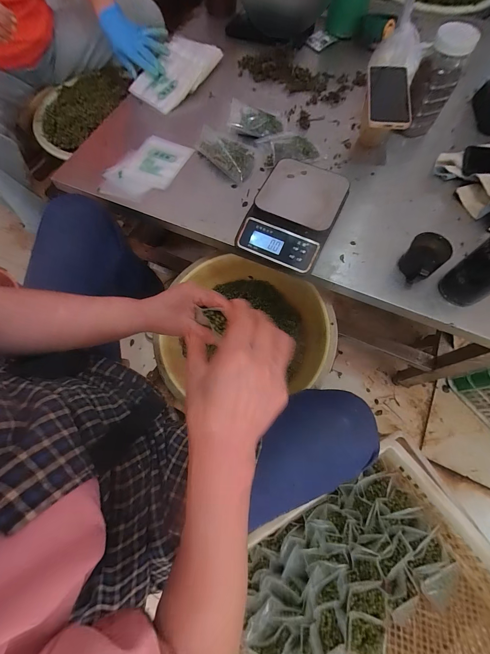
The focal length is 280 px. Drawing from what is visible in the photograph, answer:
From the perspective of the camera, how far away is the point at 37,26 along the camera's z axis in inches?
30.91

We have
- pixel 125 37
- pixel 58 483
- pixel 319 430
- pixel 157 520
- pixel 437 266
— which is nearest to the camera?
pixel 58 483

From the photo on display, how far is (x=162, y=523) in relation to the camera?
347 millimetres

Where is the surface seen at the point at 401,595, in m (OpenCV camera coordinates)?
(0.259, 0.443, 0.458)

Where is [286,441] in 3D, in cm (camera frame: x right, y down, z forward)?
(6.2, 16.9, 40.9)

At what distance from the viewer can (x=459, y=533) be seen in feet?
1.55

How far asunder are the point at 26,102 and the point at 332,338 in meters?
1.10

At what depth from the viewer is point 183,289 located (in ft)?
1.13

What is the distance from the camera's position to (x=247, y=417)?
0.21 metres

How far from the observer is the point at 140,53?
2.354 feet

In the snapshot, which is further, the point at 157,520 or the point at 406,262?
the point at 406,262

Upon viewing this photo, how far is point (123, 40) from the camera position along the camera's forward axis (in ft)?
2.38

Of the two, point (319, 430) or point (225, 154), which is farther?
point (225, 154)

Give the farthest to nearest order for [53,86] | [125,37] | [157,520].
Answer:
1. [53,86]
2. [125,37]
3. [157,520]

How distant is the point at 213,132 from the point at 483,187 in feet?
1.84

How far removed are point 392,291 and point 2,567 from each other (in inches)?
22.06

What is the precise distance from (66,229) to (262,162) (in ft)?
1.42

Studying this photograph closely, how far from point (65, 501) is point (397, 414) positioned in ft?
2.94

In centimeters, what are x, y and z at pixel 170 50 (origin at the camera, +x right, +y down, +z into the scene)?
(-19.2, -70.9, 71.2)

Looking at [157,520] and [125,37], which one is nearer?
[157,520]

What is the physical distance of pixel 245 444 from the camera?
0.21 meters

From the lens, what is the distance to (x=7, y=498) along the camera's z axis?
0.587 feet

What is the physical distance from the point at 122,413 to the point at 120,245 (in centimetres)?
40.0
